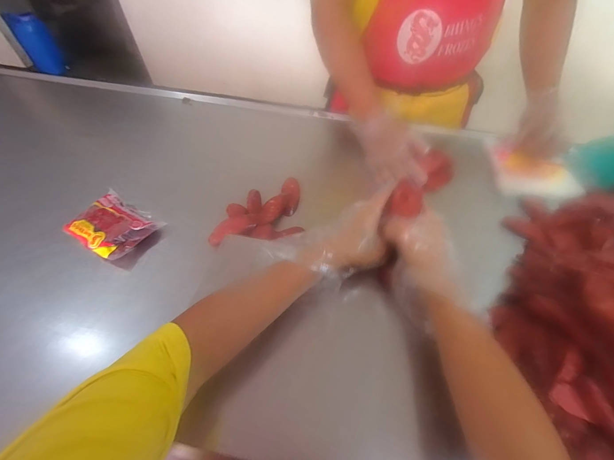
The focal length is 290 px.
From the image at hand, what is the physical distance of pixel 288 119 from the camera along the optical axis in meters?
1.034

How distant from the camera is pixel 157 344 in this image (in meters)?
0.233

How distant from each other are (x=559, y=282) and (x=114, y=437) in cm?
57.6

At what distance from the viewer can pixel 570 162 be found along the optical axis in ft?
2.545

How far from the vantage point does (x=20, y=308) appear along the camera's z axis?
478mm

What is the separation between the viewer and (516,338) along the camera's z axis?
0.426 m

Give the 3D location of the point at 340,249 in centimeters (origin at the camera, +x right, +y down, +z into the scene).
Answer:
(4.1, 2.3, 34.7)

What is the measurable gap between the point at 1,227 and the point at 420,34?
3.793 feet

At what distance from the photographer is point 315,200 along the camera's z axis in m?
1.134

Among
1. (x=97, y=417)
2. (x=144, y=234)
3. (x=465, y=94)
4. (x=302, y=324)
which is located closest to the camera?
(x=97, y=417)

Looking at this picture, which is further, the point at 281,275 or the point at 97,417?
the point at 281,275

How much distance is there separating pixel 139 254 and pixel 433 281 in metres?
0.514

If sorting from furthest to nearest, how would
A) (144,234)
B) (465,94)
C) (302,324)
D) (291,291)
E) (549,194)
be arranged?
(465,94)
(549,194)
(144,234)
(302,324)
(291,291)

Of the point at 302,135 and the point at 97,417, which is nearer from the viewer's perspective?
the point at 97,417

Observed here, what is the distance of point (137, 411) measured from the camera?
19.5 centimetres

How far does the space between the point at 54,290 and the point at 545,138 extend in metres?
1.084

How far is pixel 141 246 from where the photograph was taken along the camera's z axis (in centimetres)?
55.1

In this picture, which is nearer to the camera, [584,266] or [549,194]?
[584,266]

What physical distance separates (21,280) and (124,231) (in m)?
0.189

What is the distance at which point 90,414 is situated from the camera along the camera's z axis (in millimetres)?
180

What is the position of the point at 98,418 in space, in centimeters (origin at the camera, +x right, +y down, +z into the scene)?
(-13.1, 11.8, 18.1)

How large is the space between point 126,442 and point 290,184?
0.518m

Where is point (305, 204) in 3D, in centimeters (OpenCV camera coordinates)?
(-0.4, -10.1, 113.4)
